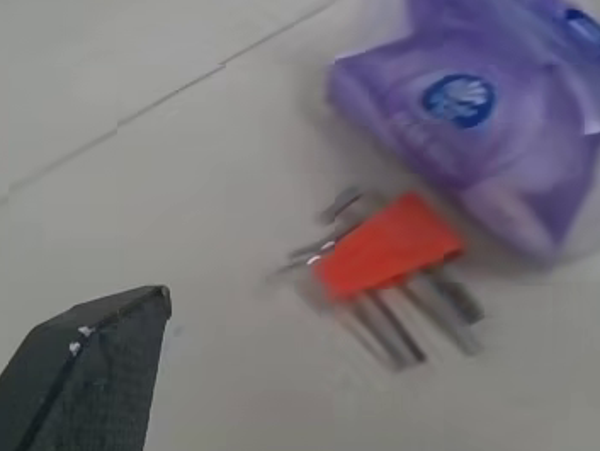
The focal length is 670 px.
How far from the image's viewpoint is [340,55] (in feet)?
1.011

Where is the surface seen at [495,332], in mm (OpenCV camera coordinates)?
(62, 34, 208)

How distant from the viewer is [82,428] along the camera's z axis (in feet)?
0.231

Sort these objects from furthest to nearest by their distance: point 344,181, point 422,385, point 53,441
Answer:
1. point 344,181
2. point 422,385
3. point 53,441

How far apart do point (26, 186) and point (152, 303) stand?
184 mm

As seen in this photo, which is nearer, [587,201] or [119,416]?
[119,416]

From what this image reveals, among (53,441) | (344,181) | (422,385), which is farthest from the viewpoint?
(344,181)

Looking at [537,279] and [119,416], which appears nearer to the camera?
[119,416]

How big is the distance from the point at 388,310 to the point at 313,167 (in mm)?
72

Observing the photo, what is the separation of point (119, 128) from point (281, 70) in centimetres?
7.5

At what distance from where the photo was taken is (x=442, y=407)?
191mm

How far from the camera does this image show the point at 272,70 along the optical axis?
302mm

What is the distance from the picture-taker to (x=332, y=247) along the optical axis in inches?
9.17

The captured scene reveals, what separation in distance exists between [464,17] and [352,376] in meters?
0.135

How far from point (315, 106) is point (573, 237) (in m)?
0.118

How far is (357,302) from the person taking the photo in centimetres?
21.9

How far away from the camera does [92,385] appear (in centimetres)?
7.4

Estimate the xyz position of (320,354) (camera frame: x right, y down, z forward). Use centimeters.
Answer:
(0.6, 4.0, 20.6)

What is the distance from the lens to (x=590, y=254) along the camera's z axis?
0.228 m

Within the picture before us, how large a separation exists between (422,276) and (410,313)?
16mm

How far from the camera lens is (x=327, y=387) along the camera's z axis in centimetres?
19.7

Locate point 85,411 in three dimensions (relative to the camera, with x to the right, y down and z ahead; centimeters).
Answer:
(-2.3, 2.0, 7.2)

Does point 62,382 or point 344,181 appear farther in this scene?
point 344,181
